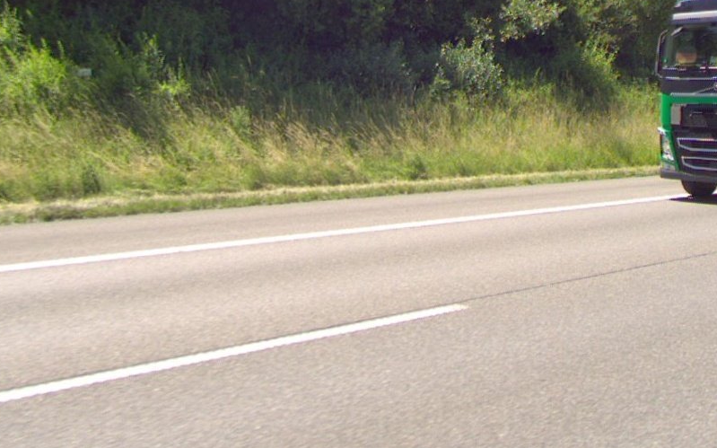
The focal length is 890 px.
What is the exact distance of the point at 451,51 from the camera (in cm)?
2566

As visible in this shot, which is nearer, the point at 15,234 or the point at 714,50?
the point at 15,234

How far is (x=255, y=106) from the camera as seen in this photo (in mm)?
19928

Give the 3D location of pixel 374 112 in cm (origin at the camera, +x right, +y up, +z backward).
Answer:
(40, 270, -2230)

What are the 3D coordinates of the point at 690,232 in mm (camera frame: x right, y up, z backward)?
(4121, -95, -11148)

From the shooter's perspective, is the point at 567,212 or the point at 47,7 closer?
the point at 567,212

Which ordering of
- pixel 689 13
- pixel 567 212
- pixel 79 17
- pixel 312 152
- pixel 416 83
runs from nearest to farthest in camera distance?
1. pixel 567 212
2. pixel 689 13
3. pixel 312 152
4. pixel 79 17
5. pixel 416 83

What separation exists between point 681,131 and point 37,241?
10.9m

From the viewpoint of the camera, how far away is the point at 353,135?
20371 millimetres

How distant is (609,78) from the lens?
2911 centimetres

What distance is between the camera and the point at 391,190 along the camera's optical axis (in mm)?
16328

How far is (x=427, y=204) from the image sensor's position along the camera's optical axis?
1418 centimetres

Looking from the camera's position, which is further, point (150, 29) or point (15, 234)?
point (150, 29)

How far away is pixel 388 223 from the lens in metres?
11.9

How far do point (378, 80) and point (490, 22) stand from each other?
25.1 ft

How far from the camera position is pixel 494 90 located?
25.3 meters

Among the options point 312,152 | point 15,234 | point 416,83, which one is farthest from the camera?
point 416,83

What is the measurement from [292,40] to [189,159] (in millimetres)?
7967

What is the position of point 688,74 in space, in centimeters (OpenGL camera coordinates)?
(577, 249, -1537)

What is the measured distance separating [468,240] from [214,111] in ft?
34.7

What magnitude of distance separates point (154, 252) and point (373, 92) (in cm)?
1415

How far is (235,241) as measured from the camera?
10311 mm

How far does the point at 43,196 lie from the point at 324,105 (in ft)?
28.5
